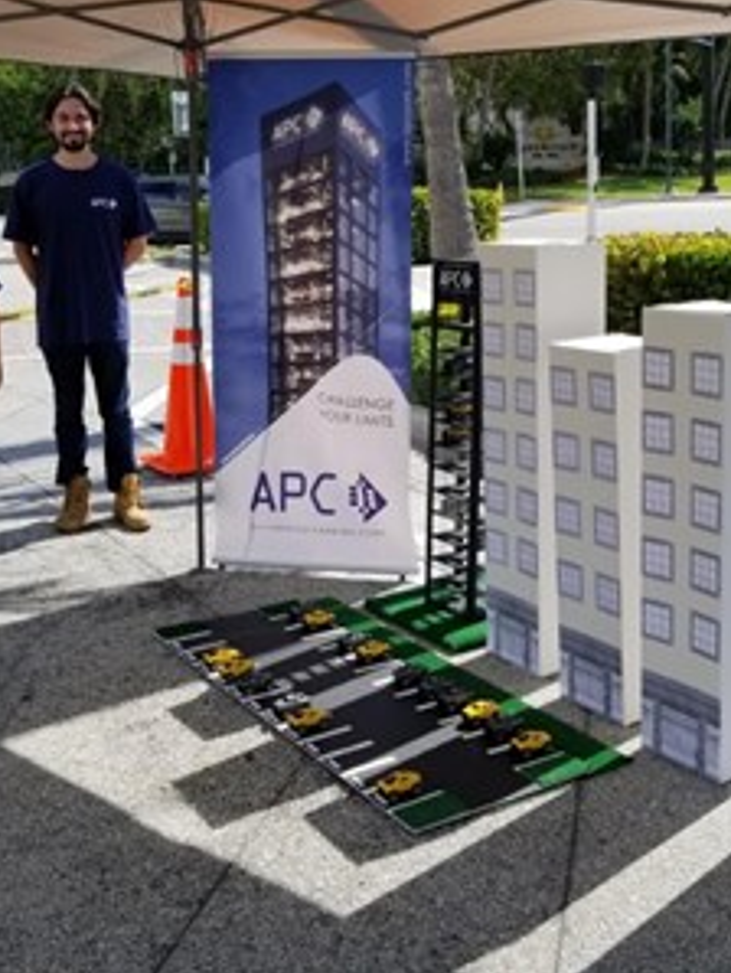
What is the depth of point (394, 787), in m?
3.986
